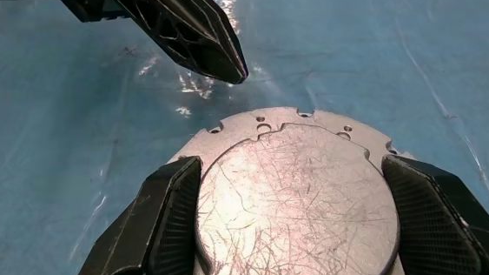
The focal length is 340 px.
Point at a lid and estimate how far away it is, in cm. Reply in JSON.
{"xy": [296, 216], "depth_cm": 8.3}
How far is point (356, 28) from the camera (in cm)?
21.8
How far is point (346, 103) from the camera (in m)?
0.172
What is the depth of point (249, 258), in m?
0.076
